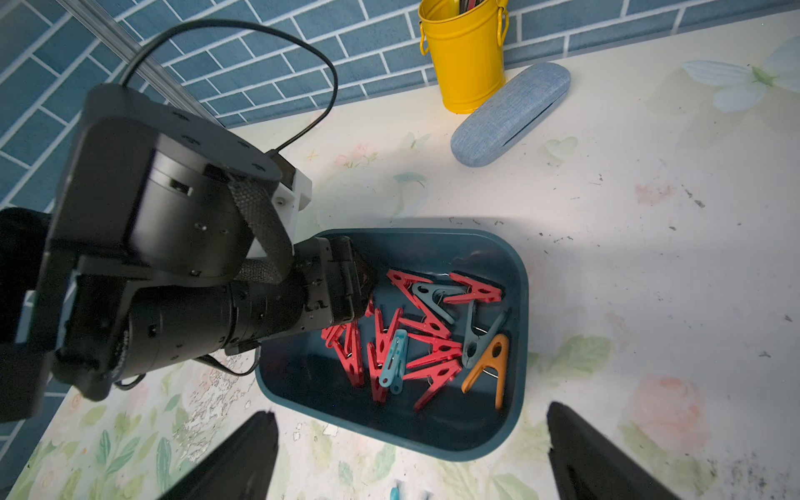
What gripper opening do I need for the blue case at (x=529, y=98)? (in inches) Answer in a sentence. A grasp on the blue case at (x=529, y=98) requires a jaw opening of about 2.4 inches.
